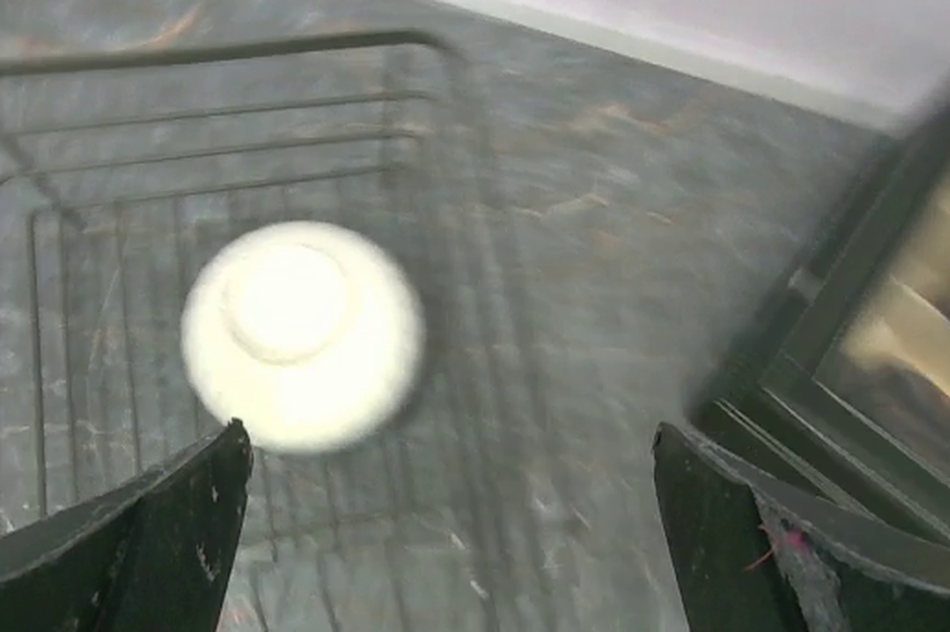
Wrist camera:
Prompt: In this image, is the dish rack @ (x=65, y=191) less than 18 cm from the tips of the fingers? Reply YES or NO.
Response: NO

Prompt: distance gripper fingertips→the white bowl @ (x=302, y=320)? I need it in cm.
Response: roughly 17.9 cm

